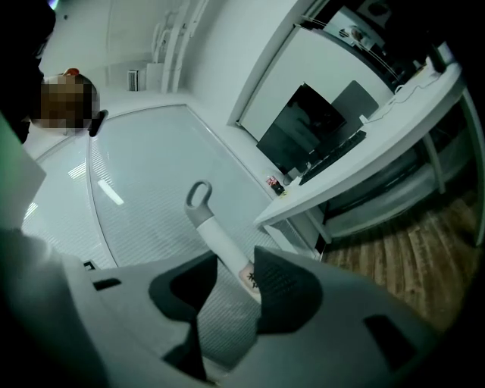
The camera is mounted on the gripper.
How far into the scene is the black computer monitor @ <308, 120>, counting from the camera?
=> 23.6 in.
